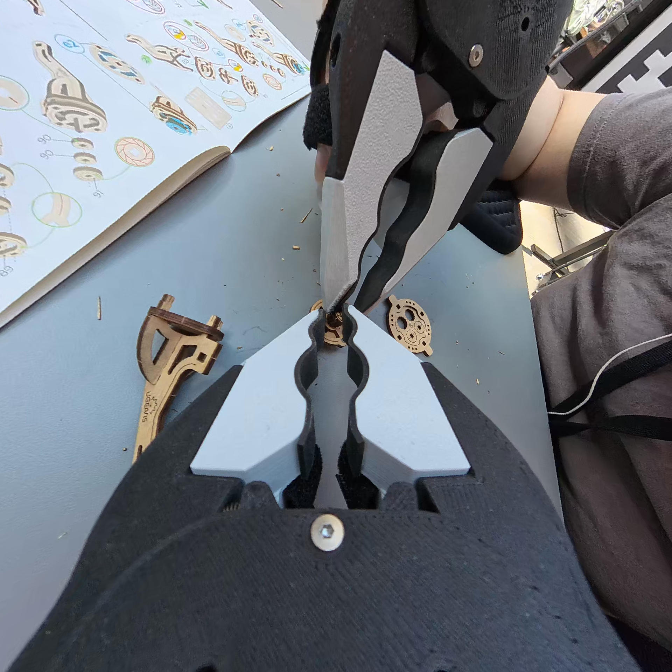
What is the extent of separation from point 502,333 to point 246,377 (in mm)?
262

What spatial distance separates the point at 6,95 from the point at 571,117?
1.417 ft

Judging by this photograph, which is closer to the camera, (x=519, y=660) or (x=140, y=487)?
(x=519, y=660)

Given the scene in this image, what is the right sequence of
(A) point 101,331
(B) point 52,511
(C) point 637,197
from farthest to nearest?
(C) point 637,197 → (A) point 101,331 → (B) point 52,511

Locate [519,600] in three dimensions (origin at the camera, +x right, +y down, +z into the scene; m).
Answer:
(0.028, 0.040, 0.042)

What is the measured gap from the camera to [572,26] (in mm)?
2128

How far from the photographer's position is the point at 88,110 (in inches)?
4.89

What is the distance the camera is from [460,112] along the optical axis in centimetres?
12.2

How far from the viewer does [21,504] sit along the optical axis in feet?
0.297

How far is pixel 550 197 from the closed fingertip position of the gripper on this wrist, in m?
0.345

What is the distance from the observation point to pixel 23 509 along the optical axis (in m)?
0.090

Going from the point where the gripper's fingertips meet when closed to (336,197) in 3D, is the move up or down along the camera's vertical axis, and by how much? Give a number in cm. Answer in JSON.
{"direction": "up", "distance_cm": 4.2}

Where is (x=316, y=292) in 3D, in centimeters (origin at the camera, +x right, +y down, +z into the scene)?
(-1.2, -2.8, 17.7)

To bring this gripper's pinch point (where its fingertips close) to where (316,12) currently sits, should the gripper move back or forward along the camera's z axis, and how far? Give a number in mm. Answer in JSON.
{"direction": "forward", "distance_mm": 127}

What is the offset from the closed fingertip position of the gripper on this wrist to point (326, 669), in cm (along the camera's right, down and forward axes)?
(-0.1, 5.8, -11.6)

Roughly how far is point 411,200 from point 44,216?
155mm

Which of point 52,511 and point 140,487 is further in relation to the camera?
point 52,511

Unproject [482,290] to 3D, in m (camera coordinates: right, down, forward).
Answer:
(0.146, -0.045, 0.280)

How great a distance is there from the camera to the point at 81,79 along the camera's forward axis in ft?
0.412

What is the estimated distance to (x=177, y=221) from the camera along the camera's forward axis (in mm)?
146

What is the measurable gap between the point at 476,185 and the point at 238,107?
0.515 feet

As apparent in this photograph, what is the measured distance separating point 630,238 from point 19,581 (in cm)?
44.2

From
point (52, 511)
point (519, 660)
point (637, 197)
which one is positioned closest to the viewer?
point (519, 660)

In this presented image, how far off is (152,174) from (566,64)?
3226mm

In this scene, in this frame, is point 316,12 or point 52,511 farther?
point 316,12

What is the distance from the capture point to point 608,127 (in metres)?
0.269

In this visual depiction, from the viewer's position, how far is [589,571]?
0.722 feet
